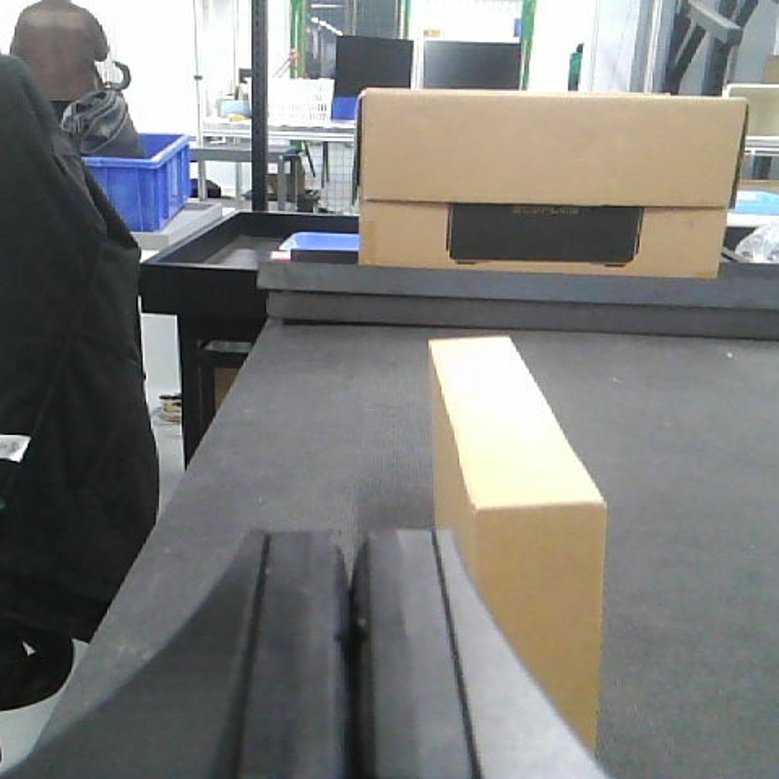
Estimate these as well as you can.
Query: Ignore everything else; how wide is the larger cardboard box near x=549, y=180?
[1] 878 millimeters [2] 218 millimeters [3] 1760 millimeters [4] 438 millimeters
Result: 2
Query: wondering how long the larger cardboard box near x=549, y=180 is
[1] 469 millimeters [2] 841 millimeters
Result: 1
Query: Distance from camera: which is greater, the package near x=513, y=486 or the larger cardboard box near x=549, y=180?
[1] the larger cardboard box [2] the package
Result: 1
